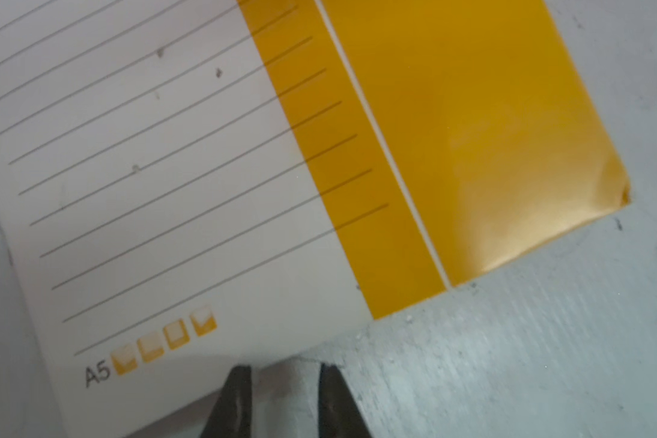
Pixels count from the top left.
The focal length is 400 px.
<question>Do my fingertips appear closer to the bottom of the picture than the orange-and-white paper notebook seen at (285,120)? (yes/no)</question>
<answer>yes</answer>
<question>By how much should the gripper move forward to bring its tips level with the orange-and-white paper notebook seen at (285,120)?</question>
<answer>roughly 5.2 cm</answer>
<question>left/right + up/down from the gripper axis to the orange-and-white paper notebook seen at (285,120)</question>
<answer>right 0.1 cm / up 4.3 cm</answer>
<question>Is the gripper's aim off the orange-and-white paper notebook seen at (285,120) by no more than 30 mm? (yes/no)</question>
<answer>no</answer>
